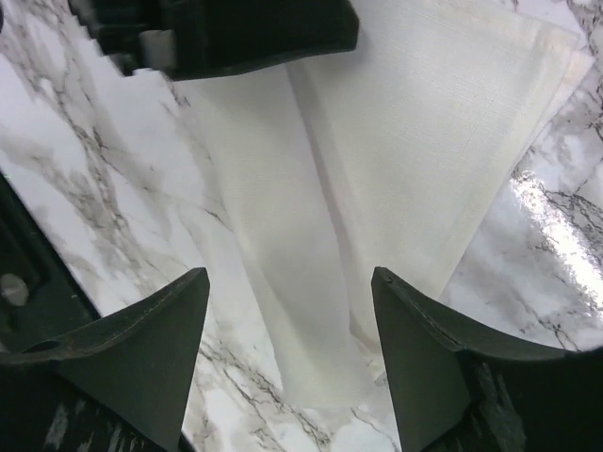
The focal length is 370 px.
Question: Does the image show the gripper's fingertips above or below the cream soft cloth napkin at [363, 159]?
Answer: below

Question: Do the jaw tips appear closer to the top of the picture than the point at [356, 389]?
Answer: yes

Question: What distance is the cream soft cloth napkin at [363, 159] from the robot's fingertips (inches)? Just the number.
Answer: 3.0

